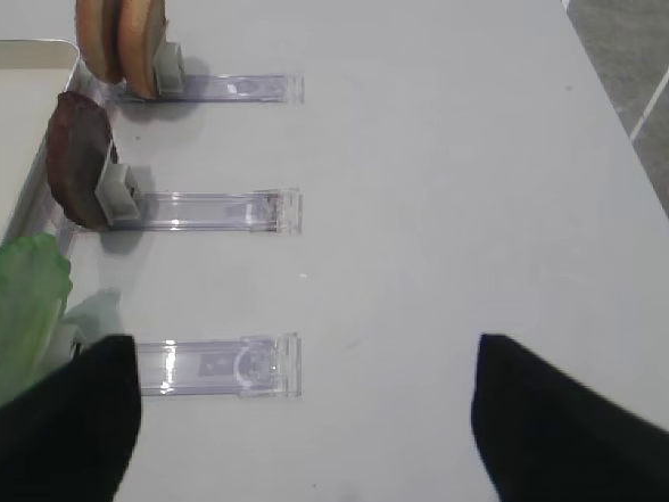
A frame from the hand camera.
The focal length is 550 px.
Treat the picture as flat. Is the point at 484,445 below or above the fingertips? below
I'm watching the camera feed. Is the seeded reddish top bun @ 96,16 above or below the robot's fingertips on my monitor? above
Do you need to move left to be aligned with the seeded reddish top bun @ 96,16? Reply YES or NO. YES
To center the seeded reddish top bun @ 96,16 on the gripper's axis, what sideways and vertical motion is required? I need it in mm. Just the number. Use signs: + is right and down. [-153, -80]
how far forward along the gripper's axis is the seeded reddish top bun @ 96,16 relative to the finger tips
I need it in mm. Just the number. 344
